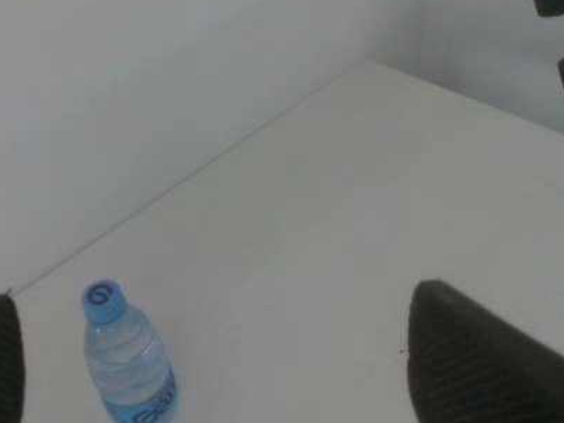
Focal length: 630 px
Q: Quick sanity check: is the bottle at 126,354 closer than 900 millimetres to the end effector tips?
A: yes
